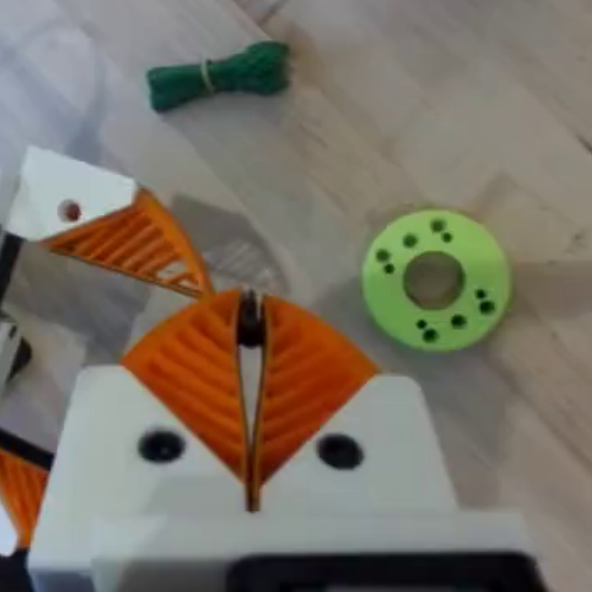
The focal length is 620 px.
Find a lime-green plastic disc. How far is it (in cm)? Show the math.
Location: (448, 328)
Endpoints: (362, 280), (510, 280)
Apparent span = 510 - 362 = 148 px
Real span ≈ 8.8 cm
Depth = focal length × real span / apparent span = 620 × 8.8 / 148 = 36.9 cm
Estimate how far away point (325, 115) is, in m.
0.410
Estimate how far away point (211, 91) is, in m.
0.415
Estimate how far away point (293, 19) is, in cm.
41.3
